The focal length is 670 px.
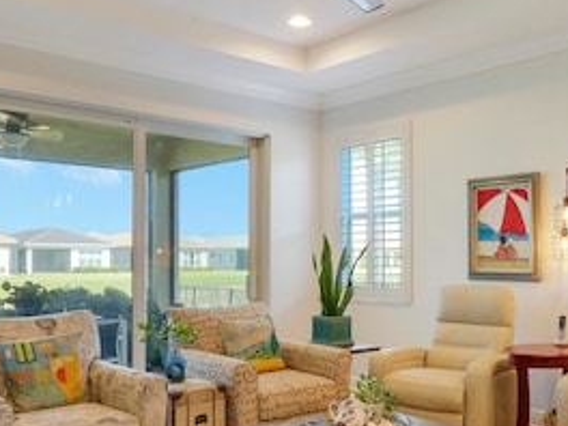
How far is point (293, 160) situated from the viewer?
6.09m

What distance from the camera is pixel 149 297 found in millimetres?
5247

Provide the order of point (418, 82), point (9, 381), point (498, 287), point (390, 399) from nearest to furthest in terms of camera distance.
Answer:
point (390, 399), point (9, 381), point (498, 287), point (418, 82)

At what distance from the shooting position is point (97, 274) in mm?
5029

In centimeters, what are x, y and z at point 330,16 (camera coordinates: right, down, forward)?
(34, -136, 472)

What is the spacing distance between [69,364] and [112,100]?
89.1 inches

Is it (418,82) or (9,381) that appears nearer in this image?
(9,381)

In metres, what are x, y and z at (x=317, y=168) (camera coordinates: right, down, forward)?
(0.34, -0.40, 6.26)

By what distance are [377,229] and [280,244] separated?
34.6 inches

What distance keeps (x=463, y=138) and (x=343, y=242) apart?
154 centimetres

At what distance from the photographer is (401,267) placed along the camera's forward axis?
5416 mm

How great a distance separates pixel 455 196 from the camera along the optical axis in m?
5.03

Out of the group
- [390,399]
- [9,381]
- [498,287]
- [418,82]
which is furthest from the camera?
[418,82]

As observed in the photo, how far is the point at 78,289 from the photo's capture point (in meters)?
4.94

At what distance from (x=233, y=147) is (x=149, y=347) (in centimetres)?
186

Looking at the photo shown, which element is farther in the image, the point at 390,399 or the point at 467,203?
the point at 467,203

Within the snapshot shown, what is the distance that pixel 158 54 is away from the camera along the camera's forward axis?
5.04 metres

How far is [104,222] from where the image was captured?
16.7 feet

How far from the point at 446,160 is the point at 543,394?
74.6 inches

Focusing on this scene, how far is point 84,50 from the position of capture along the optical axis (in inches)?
192

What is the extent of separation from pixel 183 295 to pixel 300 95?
2042 mm

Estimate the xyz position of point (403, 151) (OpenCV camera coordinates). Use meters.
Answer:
(1.00, -0.50, 5.43)

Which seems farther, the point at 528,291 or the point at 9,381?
the point at 528,291
